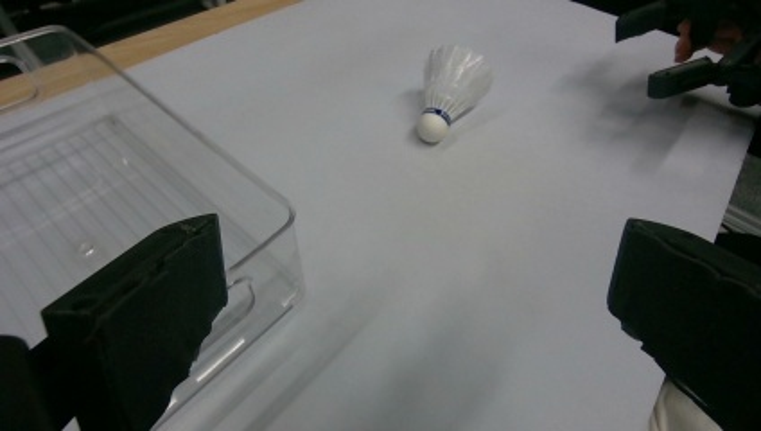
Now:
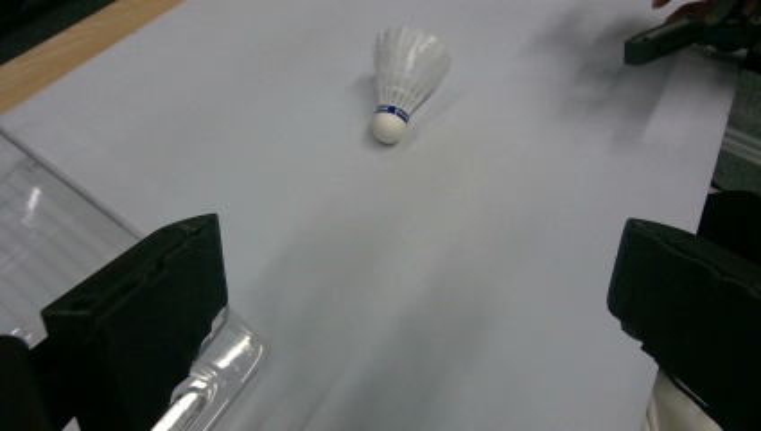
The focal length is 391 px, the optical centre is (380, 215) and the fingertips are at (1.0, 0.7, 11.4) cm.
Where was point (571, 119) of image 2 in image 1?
[595, 146]
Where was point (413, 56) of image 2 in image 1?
[462, 69]
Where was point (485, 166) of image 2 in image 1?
[515, 172]
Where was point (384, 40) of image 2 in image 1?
[437, 55]
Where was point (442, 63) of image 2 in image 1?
[485, 82]
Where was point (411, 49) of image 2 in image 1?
[461, 64]
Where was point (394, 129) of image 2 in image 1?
[437, 129]
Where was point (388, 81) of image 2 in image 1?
[436, 89]
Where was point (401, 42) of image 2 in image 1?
[452, 57]
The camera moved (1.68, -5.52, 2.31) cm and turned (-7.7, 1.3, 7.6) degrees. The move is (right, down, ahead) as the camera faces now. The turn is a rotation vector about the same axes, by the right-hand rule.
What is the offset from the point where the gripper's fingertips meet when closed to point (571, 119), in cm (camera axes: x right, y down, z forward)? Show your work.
Same point in image 1: (595, 146)
Lens distortion: small
Corrected for the turn = (595, 146) rotated by (7.7, -1.3, -7.6) degrees = (577, 63)
Disparity in y = 63 - 119 = -56 px
Pixels from centre = 63 - 215 = -152 px
Depth = (focal length × move down - pixels from centre × move ahead) / disparity = (391 × (-5.52) - (-152) × 2.31) / (-56) = (-2158.32 - (-351.12)) / (-56) = -1807.2 / (-56) = 32.3 cm
Right of the camera = (x - centre x) × depth / focal length = (571 - 380) × 32.3 / 391 = 15.8 cm
Down from the camera = (y - centre y) × depth / focal length = (119 - 215) × 32.3 / 391 = -7.9 cm
From the fingertips = (right, down, depth) - fingertips = (15.8, -7.9, 32.3) - (1.0, 0.7, 11.4) = (14.8, -8.6, 20.9) cm
Between the fingers? no
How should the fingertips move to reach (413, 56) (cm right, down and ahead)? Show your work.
Same point in image 1: (462, 69)
Lens distortion: small
Corrected for the turn = (462, 69) rotated by (7.7, -1.3, -7.6) degrees = (433, -3)
Disparity in y = -3 - 56 = -59 px
Pixels from centre = -3 - 215 = -218 px
Depth = (focal length × move down - pixels from centre × move ahead) / disparity = (391 × (-5.52) - (-218) × 2.31) / (-59) = (-2158.32 - (-503.58)) / (-59) = -1654.74 / (-59) = 28.0 cm
Right of the camera = (x - centre x) × depth / focal length = (413 - 380) × 28.0 / 391 = 2.4 cm
Down from the camera = (y - centre y) × depth / focal length = (56 - 215) × 28.0 / 391 = -11.4 cm
From the fingertips = (right, down, depth) - fingertips = (2.4, -11.4, 28.0) - (1.0, 0.7, 11.4) = (1.4, -12.1, 16.6) cm
Between the fingers? no
